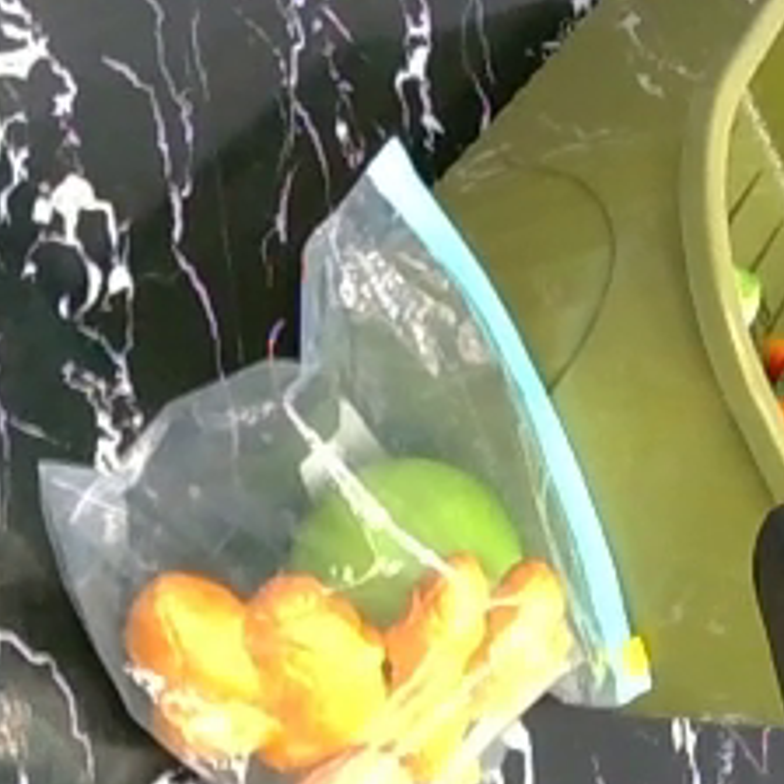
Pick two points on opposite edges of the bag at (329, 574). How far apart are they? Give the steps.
Actual span: about 15.5 cm
Edge pixels: (148, 727), (545, 393)
Apparent span = sqrt((545 - 148)^2 + (727 - 393)^2) = 519 px
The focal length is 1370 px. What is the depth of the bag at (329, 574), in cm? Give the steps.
Depth = focal length * actual span / apparent span = 1370 * 15.5 / 519 = 40.9 cm
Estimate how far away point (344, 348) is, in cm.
41.0
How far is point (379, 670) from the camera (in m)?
0.40
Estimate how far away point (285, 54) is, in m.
0.52
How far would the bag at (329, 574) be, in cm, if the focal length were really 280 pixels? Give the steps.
Depth = focal length * actual span / apparent span = 280 * 15.5 / 519 = 8.4 cm
